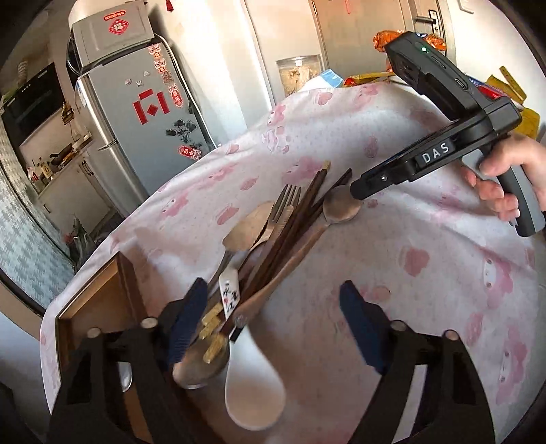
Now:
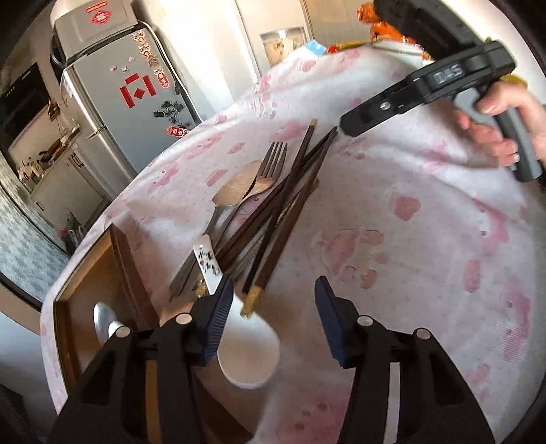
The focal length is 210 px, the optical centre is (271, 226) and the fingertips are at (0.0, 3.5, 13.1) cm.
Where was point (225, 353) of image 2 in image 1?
[232, 394]
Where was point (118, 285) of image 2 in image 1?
[123, 315]
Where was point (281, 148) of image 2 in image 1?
[293, 192]
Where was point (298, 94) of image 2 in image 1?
[312, 128]
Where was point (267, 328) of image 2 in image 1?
[273, 375]
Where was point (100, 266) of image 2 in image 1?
[105, 291]
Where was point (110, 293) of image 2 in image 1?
[114, 320]
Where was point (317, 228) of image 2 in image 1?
[327, 281]
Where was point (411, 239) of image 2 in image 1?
[418, 295]
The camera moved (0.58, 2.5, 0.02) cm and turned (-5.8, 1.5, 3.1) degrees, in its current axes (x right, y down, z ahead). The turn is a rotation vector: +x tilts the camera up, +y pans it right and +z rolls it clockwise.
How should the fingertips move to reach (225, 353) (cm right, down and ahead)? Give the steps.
Match in image 1: (232, 394)
Lens distortion: too large to triangulate
Depth ~ 11.1 cm
Right of the camera ~ -2.8 cm
Down from the camera ~ 7.9 cm
Offset = (right, down, depth) - fingertips = (-2.8, 7.9, 11.1) - (0.0, 3.5, 13.1) = (-2.8, 4.4, -2.0) cm
Between the fingers? no
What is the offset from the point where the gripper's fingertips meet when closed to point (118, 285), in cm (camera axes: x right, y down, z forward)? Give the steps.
Match in image 1: (123, 315)
Lens distortion: too large to triangulate
Depth ~ 17.6 cm
Right of the camera ~ -16.4 cm
Down from the camera ~ 6.4 cm
Offset = (right, down, depth) - fingertips = (-16.4, 6.4, 17.6) - (0.0, 3.5, 13.1) = (-16.4, 2.9, 4.5) cm
Between the fingers? no
